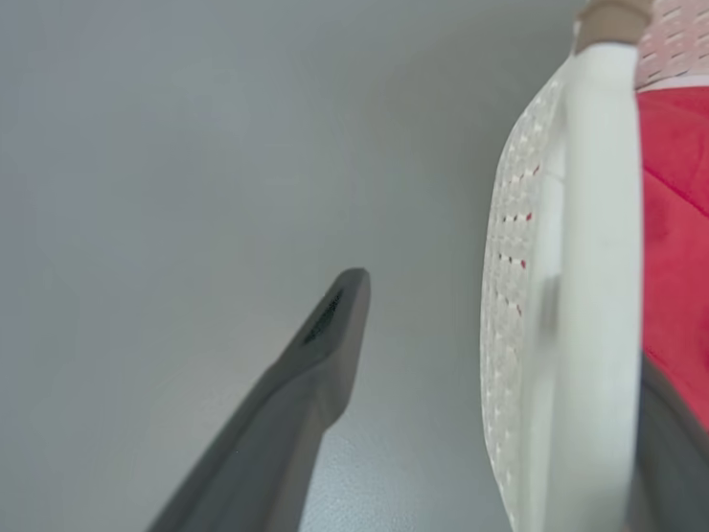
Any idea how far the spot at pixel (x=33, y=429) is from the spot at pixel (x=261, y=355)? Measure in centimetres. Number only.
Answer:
12.4
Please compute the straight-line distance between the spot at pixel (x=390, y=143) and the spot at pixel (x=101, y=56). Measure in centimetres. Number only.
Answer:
14.4
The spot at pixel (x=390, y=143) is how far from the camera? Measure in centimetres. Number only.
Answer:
23.0
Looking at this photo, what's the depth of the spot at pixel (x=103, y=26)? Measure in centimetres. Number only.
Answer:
24.2
